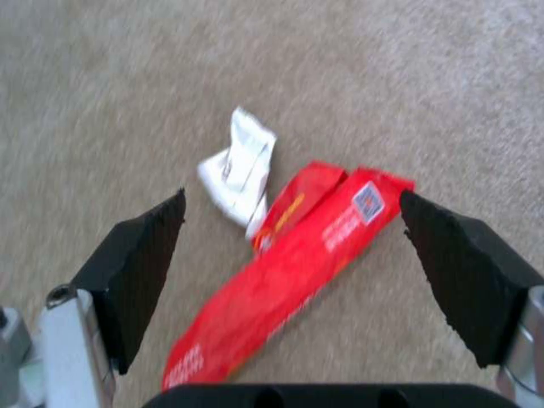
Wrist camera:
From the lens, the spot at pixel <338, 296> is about 0.248 m away.
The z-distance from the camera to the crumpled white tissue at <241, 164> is 0.267 m.
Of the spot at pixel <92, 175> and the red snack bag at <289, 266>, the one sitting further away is the spot at pixel <92, 175>.
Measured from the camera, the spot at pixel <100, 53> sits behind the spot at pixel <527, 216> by 0.104 m.
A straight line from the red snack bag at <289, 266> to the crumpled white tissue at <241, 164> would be 0.091 m long.
